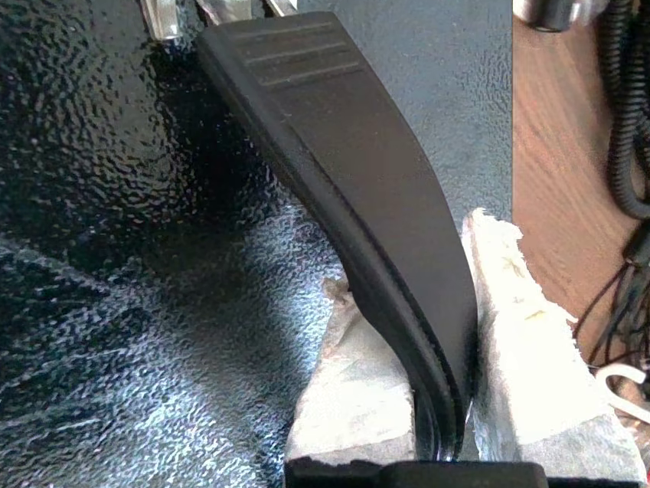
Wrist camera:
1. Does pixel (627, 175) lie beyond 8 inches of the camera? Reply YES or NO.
YES
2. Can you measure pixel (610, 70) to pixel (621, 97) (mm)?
About 33 millimeters
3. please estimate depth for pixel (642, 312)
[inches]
About 26.2 inches
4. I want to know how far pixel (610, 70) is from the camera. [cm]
About 43.4 centimeters
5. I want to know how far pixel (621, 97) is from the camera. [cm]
About 45.0 centimeters
